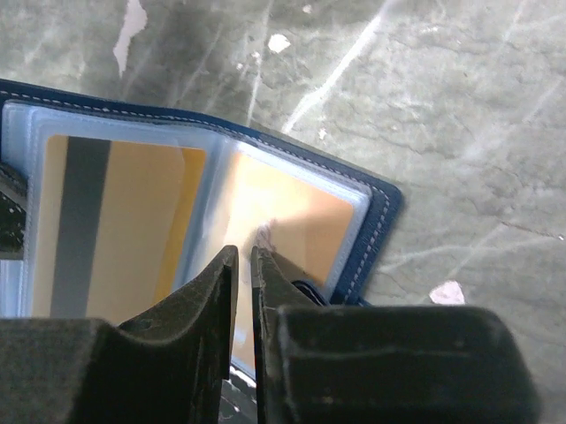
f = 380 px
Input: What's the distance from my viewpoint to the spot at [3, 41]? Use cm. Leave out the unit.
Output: 23.0
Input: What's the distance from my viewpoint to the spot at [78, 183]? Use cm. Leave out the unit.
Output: 12.6
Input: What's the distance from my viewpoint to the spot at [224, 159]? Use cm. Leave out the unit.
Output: 15.5
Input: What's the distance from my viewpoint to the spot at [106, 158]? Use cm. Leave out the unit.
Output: 12.9
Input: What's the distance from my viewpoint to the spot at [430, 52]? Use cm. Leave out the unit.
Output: 11.9
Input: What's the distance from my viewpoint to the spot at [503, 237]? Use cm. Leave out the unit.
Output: 11.8
